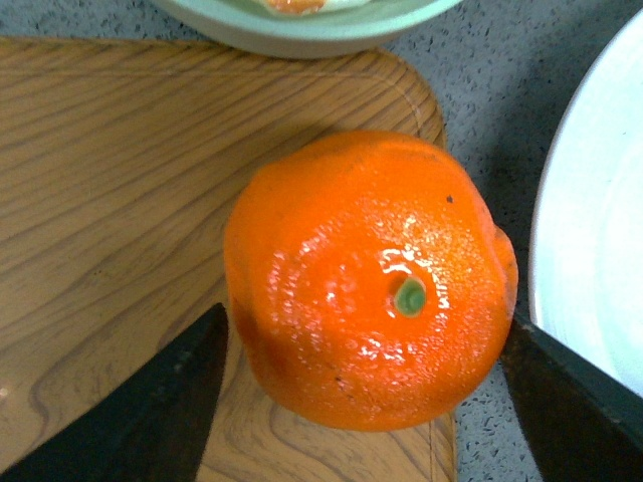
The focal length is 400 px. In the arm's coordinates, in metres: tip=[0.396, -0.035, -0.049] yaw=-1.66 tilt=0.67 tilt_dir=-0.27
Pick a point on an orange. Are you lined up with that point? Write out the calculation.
Orange: at (367, 276)
Where the gripper would land if lowered straight down: (361, 319)
Gap right in the picture ≈ -0.005 m
Gap up in the picture ≈ 0.010 m
Picture right, in the arm's axes = (cos(yaw), sin(yaw)) = (cos(-1.66), sin(-1.66)) = (-0.089, -0.996)
Picture up, in the arm's axes = (-sin(yaw), cos(yaw)) = (0.996, -0.089)
Move = gap right · picture right + gap up · picture up = -0.005 · (-0.089, -0.996) + 0.010 · (0.996, -0.089) = (0.010, 0.004) m
Goal = tip + move = (0.396, -0.035) + (0.010, 0.004) = (0.406, -0.031) m
Distance to move = √(0.010² + 0.004²) = 0.011 m
Lined up (within 0.02 m)? 0.011 < 0.02, so yes
